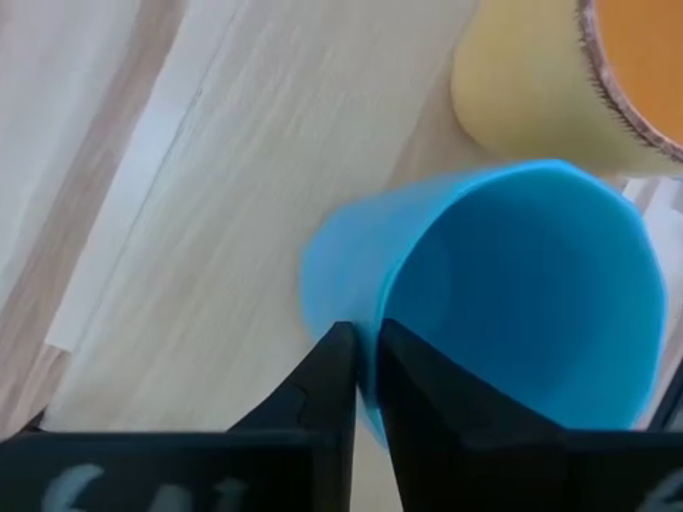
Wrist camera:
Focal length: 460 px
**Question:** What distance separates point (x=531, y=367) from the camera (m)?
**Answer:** Approx. 0.149 m

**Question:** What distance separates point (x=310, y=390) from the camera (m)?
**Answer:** Approx. 0.070 m

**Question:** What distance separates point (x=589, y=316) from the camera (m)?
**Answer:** Approx. 0.138 m

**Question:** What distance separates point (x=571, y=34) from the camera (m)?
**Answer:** Approx. 0.111 m

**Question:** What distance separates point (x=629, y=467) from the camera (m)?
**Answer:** Approx. 0.036 m

